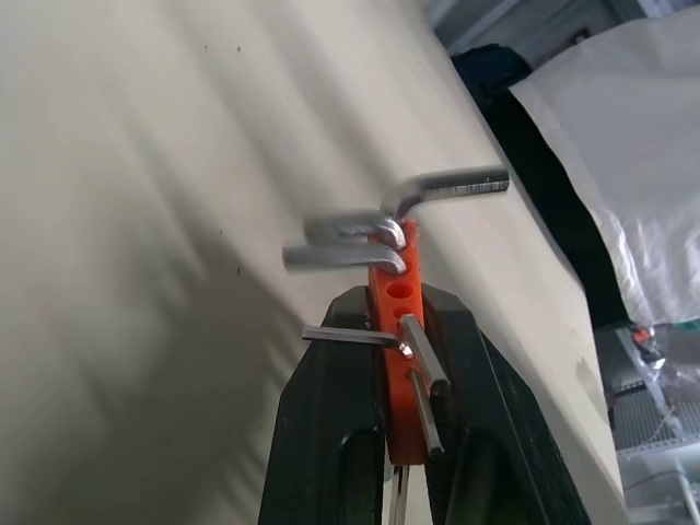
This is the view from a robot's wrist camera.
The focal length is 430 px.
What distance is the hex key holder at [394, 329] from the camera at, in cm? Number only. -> 7.5
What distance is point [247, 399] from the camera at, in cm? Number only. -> 9.0
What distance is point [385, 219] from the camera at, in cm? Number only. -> 8.0
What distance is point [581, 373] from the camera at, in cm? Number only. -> 36.1
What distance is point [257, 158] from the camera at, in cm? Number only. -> 12.9
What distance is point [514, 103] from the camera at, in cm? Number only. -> 58.1
